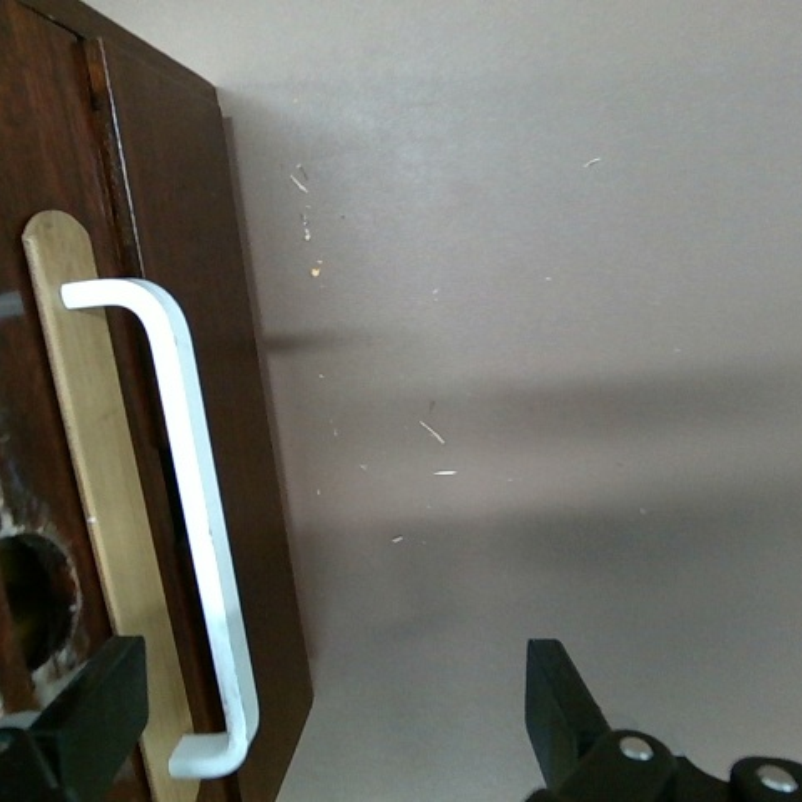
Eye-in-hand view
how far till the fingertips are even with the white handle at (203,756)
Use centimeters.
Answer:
4.7
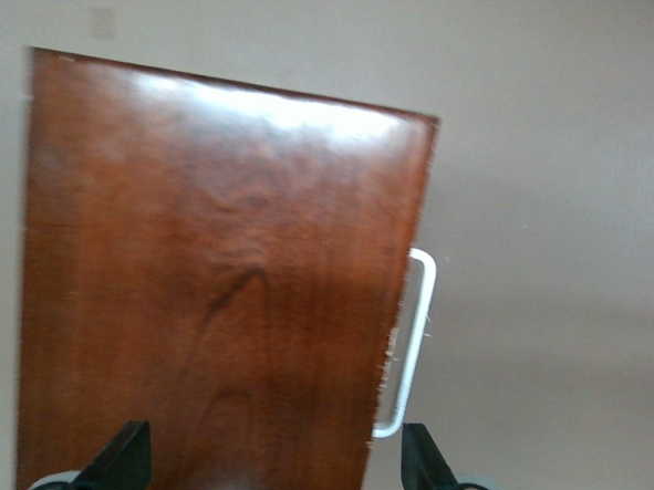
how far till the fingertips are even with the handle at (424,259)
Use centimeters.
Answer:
18.4
